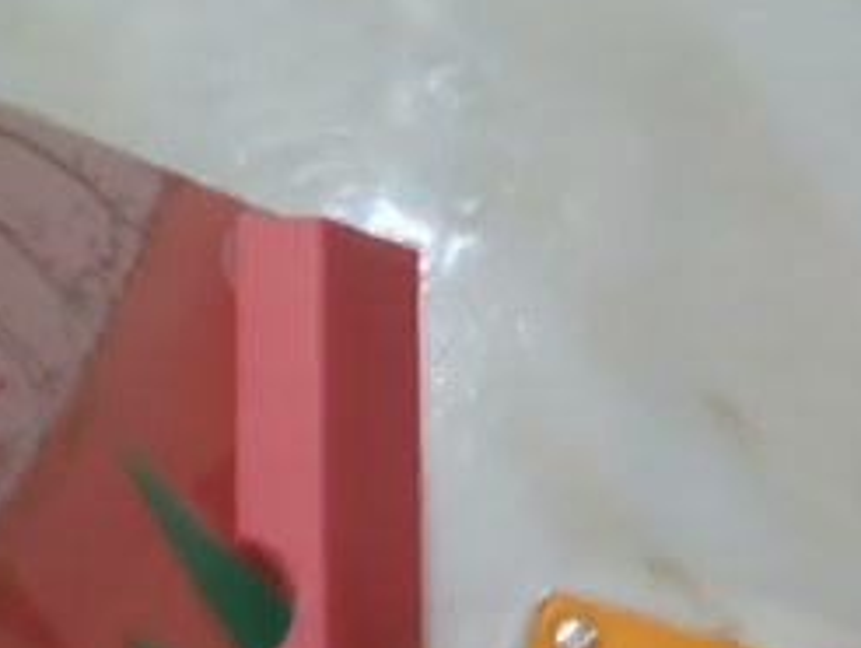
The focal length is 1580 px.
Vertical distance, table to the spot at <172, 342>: 0.042 m.
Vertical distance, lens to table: 0.300 m.
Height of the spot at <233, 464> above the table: 0.026 m.
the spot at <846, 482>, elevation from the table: 0.000 m.
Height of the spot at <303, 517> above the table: 0.027 m.
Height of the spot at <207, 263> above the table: 0.033 m.
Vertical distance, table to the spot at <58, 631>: 0.068 m.
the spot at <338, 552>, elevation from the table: 0.024 m.
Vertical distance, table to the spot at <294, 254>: 0.028 m.
